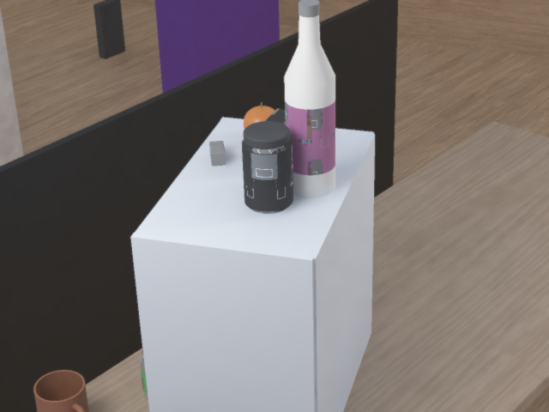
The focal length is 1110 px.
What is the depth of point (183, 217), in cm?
167.2
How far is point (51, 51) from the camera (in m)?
5.18
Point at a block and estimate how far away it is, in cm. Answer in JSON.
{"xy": [217, 153], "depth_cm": 180.4}
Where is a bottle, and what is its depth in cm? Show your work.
Location: (310, 109)
Edge pixels: (285, 99), (334, 99)
Span in pixels = 334 − 285 = 49 px
True span ≈ 7.4 cm
Distance = focal length × true span ÷ span in pixels = 1110 × 7.4 ÷ 49 = 167.6 cm
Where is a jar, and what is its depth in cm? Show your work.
Location: (268, 166)
Edge pixels: (266, 121), (268, 213)
Span in pixels = √((268 − 266)² + (213 − 121)²) = 92 px
True span ≈ 13.7 cm
Distance = focal length × true span ÷ span in pixels = 1110 × 13.7 ÷ 92 = 165.3 cm
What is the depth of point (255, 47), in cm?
436.1
